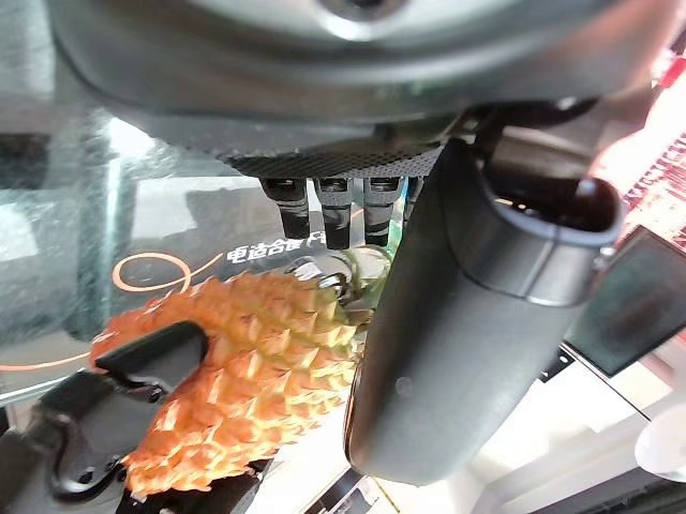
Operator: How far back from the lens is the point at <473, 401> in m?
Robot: 0.070
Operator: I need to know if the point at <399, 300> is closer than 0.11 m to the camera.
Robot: Yes
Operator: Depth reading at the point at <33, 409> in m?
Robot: 0.109
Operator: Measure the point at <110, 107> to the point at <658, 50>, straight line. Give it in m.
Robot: 0.084
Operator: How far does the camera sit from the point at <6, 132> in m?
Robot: 0.196
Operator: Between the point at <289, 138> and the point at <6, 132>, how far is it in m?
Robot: 0.253
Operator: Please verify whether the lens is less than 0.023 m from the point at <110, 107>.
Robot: No
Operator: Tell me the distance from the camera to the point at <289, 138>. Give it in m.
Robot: 0.060
